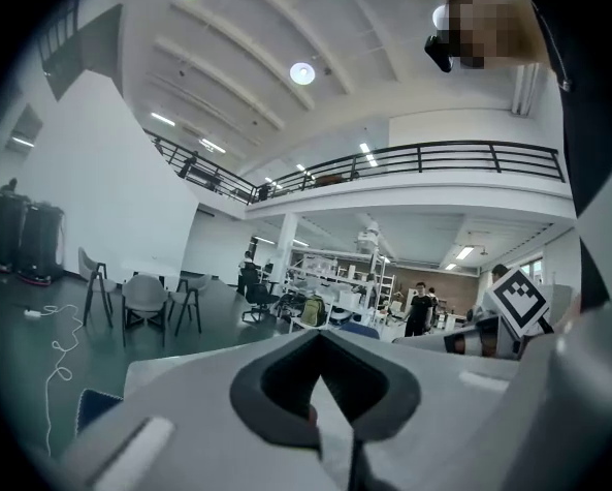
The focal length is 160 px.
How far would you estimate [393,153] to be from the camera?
7.578 ft

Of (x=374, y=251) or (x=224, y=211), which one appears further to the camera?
(x=224, y=211)

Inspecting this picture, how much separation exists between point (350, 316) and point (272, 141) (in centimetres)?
603.2

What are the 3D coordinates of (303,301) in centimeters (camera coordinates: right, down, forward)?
(-4.7, 108.5, 291.7)

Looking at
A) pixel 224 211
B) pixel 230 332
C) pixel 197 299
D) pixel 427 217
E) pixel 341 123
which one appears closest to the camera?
pixel 197 299

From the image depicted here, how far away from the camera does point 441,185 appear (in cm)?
154.8

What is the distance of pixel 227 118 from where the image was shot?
4.479 m

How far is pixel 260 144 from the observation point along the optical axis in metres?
5.753

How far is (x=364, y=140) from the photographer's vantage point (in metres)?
4.540

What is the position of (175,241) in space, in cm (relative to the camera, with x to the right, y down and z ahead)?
(-245.0, -10.2, 249.8)

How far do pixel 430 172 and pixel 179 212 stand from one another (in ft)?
13.996

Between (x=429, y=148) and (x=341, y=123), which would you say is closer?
(x=429, y=148)

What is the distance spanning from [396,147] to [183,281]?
3964mm

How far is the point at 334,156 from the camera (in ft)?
18.664

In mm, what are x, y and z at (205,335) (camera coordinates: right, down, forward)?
(-1312, 1139, 1660)

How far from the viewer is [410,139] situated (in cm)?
216.9

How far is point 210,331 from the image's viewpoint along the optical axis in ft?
5.904

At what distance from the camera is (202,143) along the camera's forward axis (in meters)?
5.295

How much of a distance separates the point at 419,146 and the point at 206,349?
13.521 ft

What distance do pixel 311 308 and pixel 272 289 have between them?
1366 millimetres

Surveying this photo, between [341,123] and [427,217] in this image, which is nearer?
[427,217]

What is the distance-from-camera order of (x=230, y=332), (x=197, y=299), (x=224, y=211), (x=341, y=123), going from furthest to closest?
(x=224, y=211), (x=341, y=123), (x=230, y=332), (x=197, y=299)

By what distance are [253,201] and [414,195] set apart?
15.742 feet
